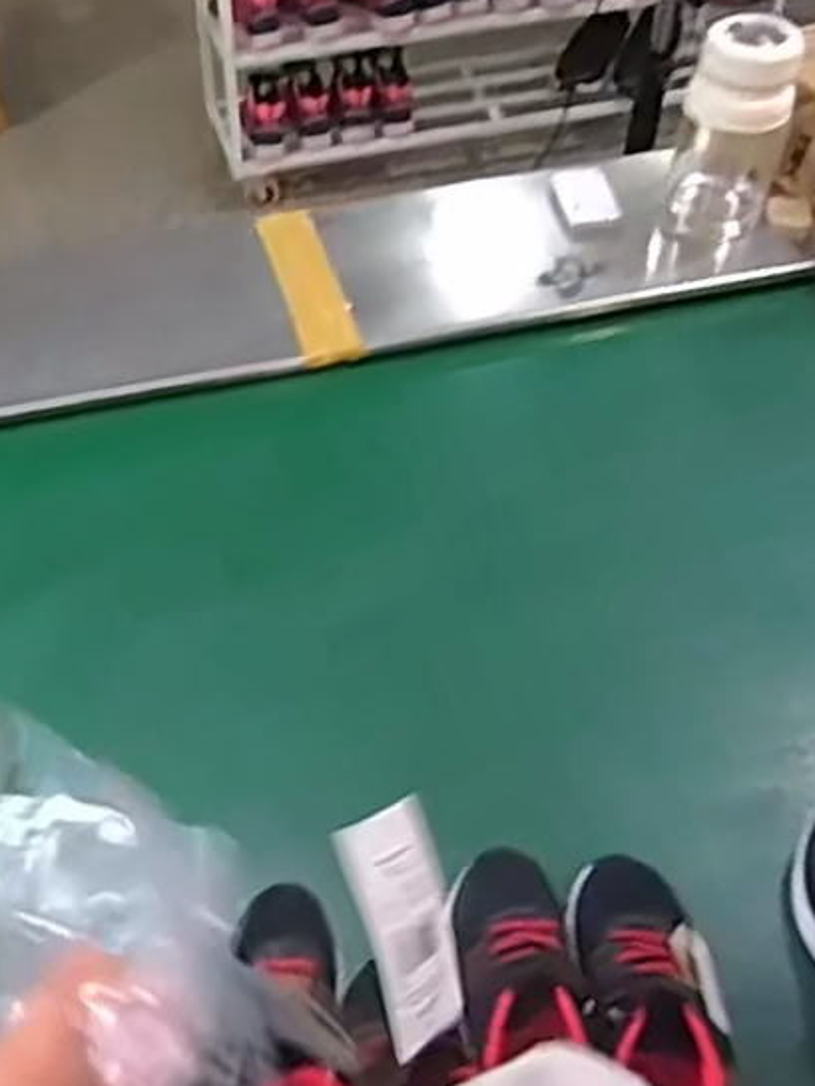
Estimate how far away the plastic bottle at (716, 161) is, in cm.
123.9
